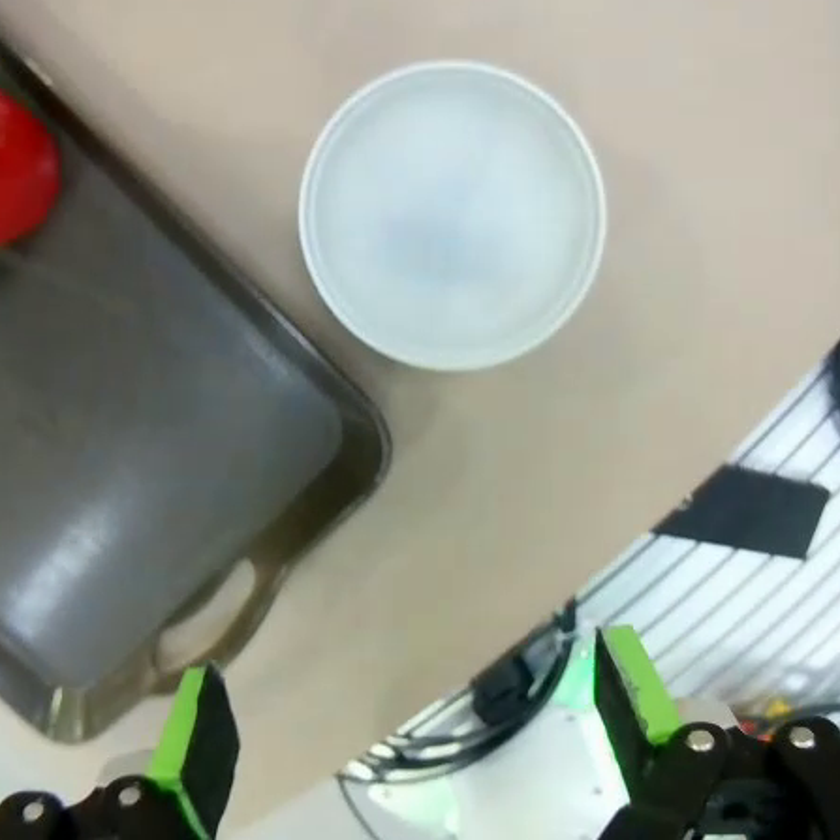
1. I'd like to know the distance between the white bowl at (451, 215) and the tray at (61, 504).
23.8 cm
